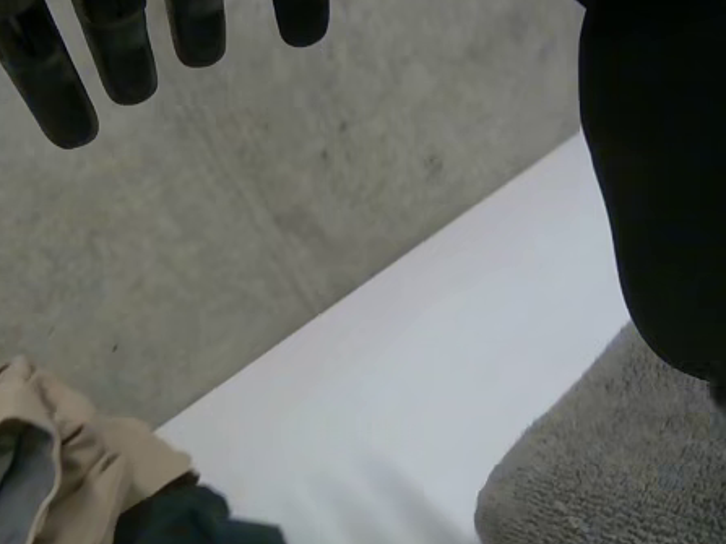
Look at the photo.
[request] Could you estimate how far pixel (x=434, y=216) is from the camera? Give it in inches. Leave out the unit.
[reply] 31.0
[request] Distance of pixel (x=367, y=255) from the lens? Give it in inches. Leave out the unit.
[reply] 29.9
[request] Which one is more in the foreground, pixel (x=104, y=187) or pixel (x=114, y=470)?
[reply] pixel (x=114, y=470)
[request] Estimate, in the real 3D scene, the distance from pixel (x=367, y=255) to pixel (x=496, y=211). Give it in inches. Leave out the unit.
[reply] 6.1
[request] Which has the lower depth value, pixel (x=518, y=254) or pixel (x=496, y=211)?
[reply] pixel (x=518, y=254)
